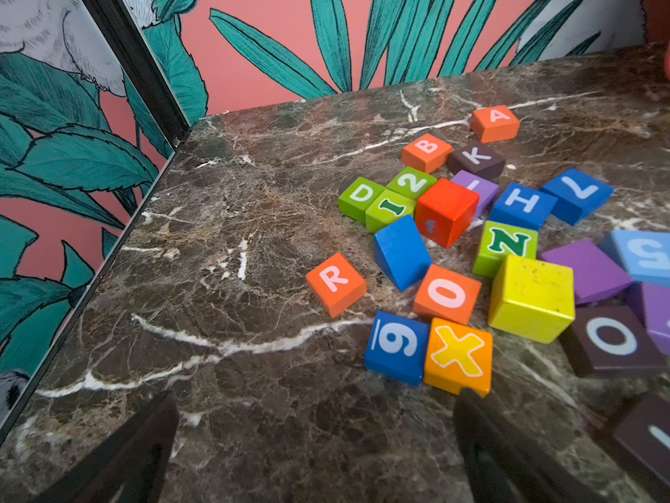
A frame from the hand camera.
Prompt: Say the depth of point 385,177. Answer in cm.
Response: It's 26.2 cm away.

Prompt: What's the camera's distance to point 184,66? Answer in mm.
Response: Somewhere near 374 mm.

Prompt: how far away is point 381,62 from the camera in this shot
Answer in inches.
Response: It's about 14.5 in away.

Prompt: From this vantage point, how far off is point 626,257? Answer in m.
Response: Maybe 0.169 m.

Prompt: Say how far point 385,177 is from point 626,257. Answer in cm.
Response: roughly 16.3 cm

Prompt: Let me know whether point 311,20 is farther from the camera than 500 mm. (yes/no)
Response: No.

